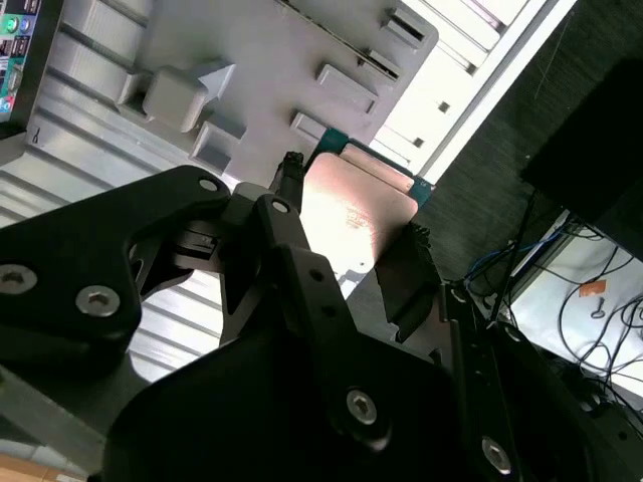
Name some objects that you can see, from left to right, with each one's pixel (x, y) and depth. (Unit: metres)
- black cable: [488, 264]; 1.389 m
- black cable: [515, 247]; 1.254 m
- black monitor: [592, 166]; 1.054 m
- small orange object: [597, 287]; 1.351 m

